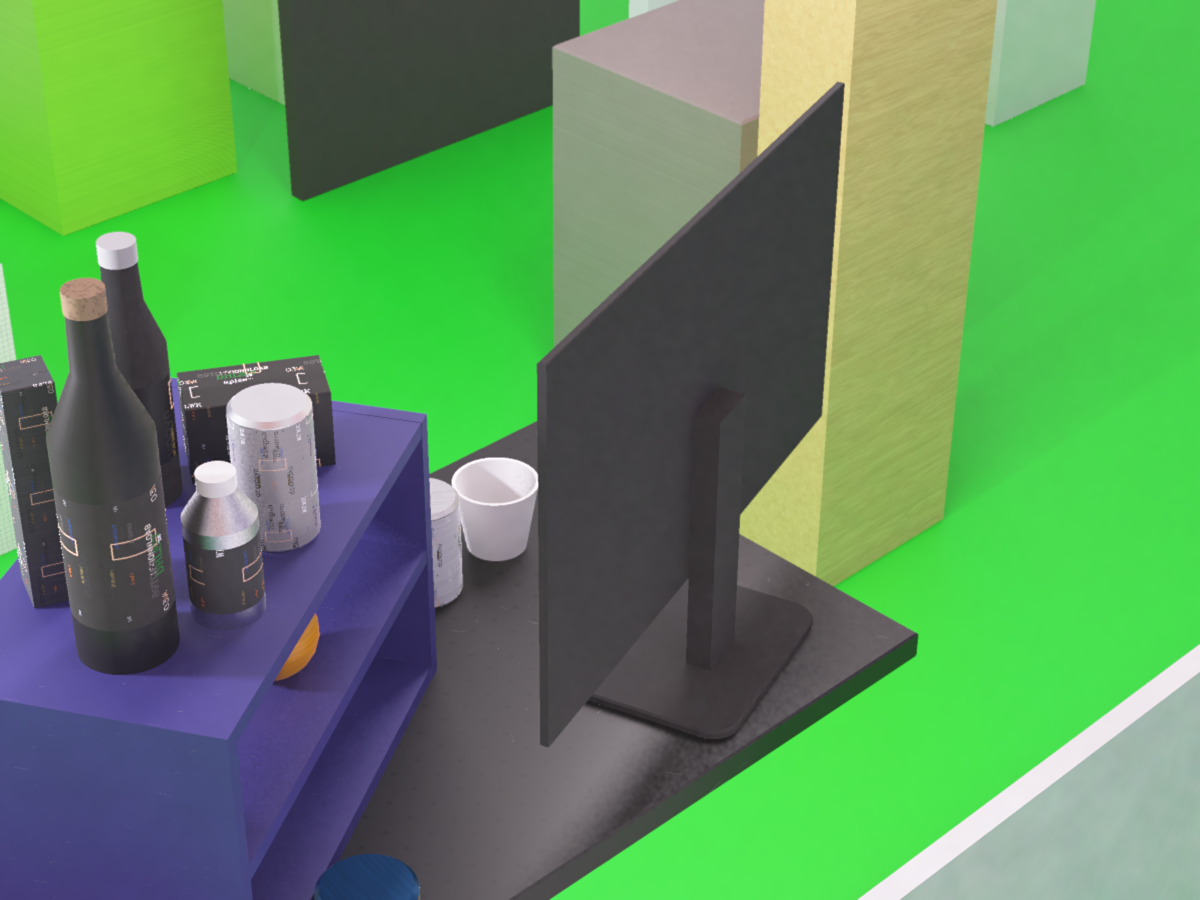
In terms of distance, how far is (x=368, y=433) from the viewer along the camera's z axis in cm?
196.4

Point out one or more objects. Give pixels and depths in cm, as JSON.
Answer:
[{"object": "box", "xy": [32, 476], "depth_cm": 168.9}, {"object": "can", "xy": [276, 462], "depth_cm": 176.2}]

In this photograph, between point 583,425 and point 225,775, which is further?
point 583,425

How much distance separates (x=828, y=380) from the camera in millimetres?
3372

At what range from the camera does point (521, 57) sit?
16.529 feet

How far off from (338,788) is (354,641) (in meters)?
0.14

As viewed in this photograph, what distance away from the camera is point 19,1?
4378 mm

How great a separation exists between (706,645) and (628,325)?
418mm

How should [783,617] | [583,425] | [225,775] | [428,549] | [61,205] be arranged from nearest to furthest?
[225,775] < [583,425] < [428,549] < [783,617] < [61,205]

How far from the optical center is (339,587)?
199.9 centimetres

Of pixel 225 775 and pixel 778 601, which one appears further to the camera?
pixel 778 601

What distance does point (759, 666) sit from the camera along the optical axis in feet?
7.00

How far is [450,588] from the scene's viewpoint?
2216mm

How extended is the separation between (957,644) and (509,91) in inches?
80.46

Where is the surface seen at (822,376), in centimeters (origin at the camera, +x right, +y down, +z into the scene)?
(22.3, -7.4, 229.7)

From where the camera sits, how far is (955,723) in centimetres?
333.1

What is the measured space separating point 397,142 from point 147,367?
10.290 feet

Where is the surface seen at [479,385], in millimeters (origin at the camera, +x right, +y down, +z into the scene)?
(-217, -116, 4131)
